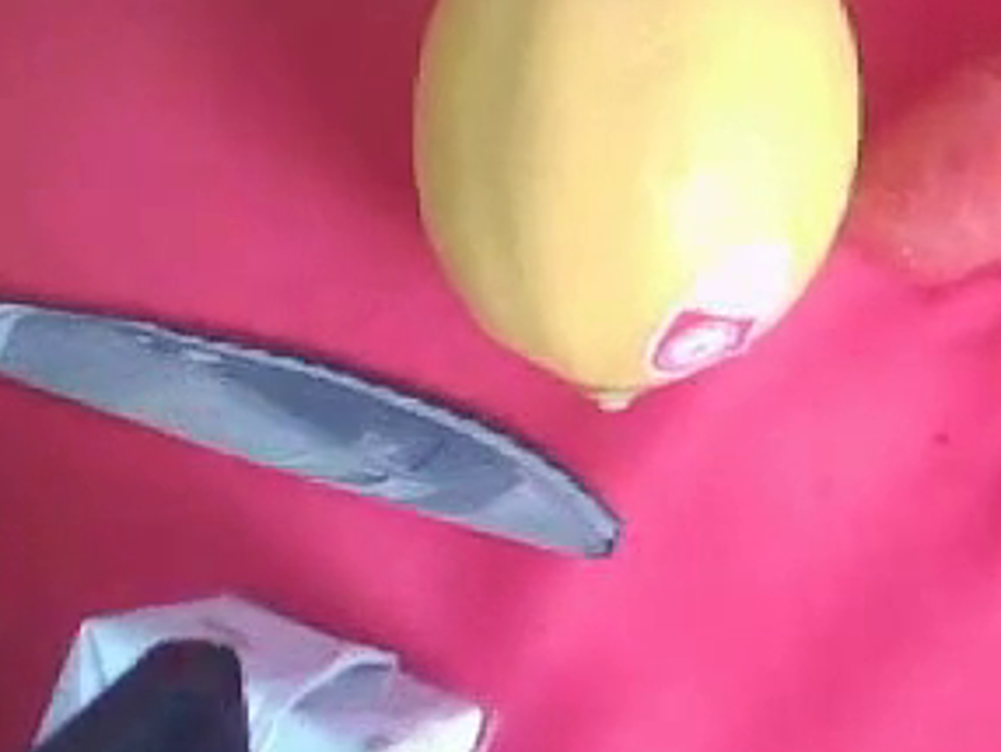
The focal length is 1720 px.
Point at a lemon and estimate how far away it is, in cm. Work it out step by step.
Location: (635, 96)
Endpoints: (424, 43), (839, 221)
Size in pixels = sqrt((839 - 424)^2 + (221 - 43)^2) = 452 px
True size: about 5.6 cm
Distance = focal length * true size / size in pixels = 1720 * 5.6 / 452 = 21.3 cm
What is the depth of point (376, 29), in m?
0.259
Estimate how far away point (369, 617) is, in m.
0.252
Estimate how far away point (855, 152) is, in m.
0.217
